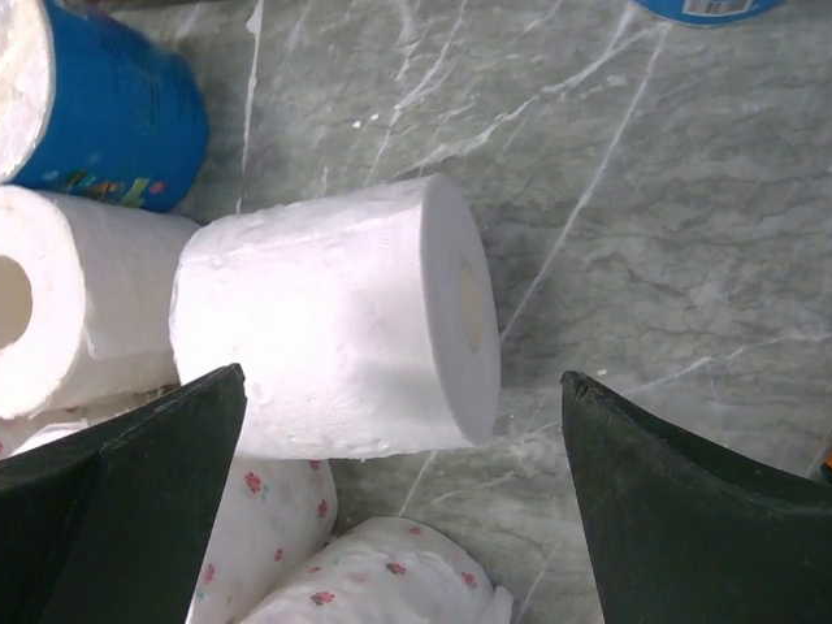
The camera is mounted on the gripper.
If this photo were printed on clear film and viewed from the front, would the white paper roll at (51, 265) be on the right or left of the plain white roll at (334, 293)? Answer in JSON.
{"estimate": "left"}

If this picture were projected onto a screen, which side would the white paper roll at (51, 265) be on for the audience in front: left or right? Answer in JSON.
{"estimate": "left"}

